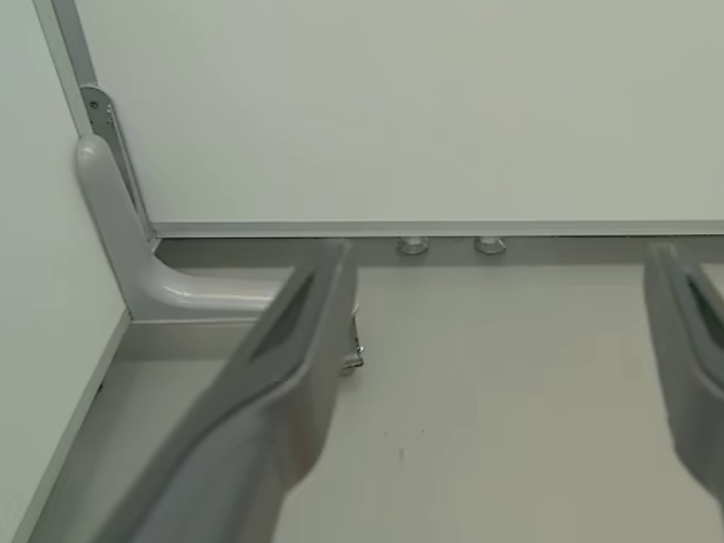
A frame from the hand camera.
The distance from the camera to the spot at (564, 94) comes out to 73.9 cm.
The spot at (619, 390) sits 73.8 cm from the camera.
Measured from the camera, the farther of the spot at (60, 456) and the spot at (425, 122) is the spot at (425, 122).
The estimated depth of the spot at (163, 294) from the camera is 77.1 cm.
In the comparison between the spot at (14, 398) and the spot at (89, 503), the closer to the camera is the spot at (14, 398).
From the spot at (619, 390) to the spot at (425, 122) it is 35.6 cm.
